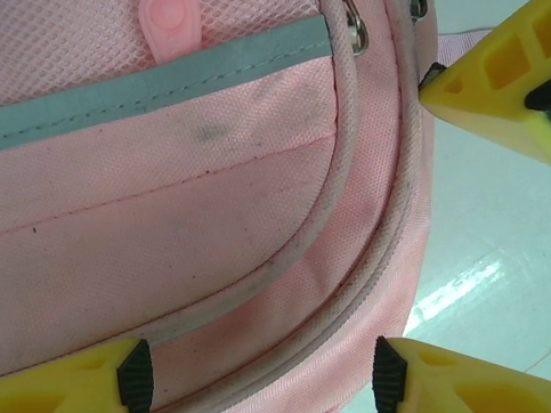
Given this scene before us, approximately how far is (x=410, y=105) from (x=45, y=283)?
0.337 ft

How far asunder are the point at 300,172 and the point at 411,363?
0.047 meters

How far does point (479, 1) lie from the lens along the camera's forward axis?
9.78 inches

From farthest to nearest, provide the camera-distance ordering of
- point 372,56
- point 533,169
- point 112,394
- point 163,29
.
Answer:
point 533,169, point 372,56, point 163,29, point 112,394

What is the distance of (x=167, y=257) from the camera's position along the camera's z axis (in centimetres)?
10.0

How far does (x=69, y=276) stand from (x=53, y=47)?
0.050m

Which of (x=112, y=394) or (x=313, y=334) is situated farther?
(x=313, y=334)

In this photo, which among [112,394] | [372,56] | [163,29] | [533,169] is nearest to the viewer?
[112,394]

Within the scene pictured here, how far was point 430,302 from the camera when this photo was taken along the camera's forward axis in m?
0.244

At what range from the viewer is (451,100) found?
11.3 cm

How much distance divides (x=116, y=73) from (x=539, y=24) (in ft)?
0.291

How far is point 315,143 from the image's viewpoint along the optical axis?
10.6cm

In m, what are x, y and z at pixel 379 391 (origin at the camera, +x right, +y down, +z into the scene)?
(0.021, 0.038, 0.092)

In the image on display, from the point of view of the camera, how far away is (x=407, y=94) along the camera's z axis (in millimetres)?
123

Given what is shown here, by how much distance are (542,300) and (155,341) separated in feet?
0.763

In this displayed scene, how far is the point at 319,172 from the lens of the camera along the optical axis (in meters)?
0.107

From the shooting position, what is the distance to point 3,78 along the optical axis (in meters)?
0.088

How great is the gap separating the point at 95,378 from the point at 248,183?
0.051 metres

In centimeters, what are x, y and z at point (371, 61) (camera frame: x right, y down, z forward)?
(2.6, -3.9, 12.1)

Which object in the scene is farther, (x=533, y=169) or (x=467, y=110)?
(x=533, y=169)

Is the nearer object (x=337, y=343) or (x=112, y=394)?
(x=112, y=394)

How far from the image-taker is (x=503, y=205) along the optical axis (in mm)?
251

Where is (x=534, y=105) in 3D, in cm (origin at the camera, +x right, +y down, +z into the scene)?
(5.3, -2.1, 9.2)
